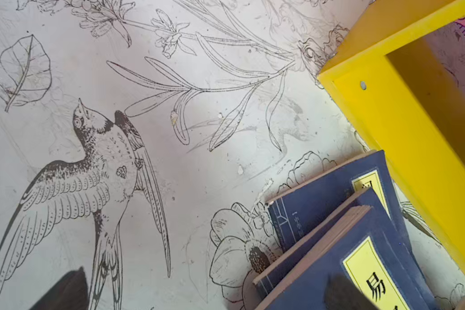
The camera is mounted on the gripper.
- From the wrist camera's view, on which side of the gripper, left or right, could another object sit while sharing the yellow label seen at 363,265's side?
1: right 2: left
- 1
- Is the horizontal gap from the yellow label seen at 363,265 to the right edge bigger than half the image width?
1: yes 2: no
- 2
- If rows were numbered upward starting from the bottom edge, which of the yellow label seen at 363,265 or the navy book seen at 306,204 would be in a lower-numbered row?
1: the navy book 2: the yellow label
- 2
